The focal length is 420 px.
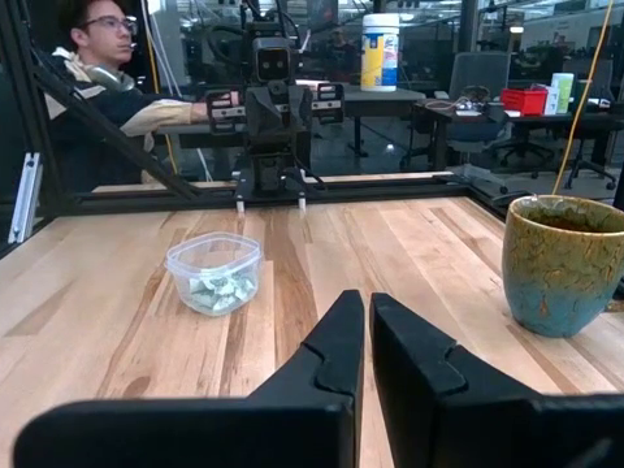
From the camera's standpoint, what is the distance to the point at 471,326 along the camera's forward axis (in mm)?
402

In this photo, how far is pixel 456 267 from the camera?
20.41 inches

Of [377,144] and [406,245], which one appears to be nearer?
[406,245]

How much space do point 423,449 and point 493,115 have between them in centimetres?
280.3

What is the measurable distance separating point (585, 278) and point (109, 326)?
0.43 m

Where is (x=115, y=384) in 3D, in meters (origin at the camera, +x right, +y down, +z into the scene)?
(-0.157, 0.120, 0.343)

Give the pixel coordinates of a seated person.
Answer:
(104, 61)

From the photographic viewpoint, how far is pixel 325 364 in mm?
68

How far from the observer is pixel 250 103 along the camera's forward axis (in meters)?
0.54

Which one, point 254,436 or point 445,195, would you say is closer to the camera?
point 254,436

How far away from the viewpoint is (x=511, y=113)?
2.54 metres

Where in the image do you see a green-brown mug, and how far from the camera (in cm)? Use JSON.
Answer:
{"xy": [568, 264], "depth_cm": 33.5}

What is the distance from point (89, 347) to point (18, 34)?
469mm

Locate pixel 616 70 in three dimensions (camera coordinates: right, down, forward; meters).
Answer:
(2.374, -1.271, 3.154)

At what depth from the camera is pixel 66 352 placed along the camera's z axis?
1.250 ft

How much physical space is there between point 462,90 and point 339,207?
245.9 centimetres

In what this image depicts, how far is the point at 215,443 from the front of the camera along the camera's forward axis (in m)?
0.04

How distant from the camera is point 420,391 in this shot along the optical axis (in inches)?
2.54

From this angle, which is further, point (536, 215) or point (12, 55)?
point (12, 55)
